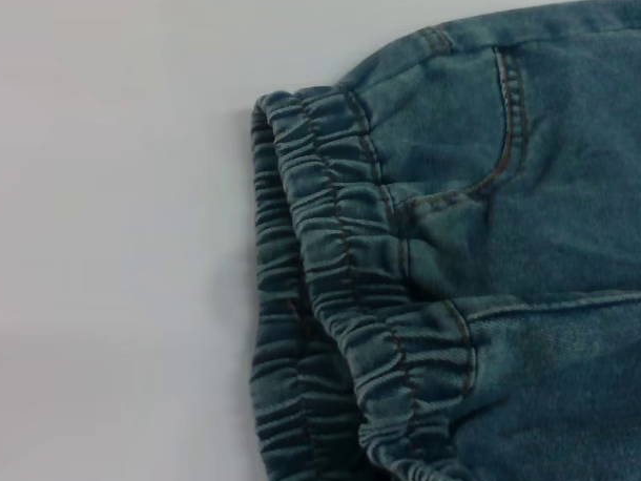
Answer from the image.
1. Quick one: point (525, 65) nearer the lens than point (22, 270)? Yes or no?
No
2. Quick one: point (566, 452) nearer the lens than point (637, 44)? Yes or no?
Yes
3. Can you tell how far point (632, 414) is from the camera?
0.240 m
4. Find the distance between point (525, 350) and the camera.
0.238 m
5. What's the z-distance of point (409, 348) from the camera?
0.228 m
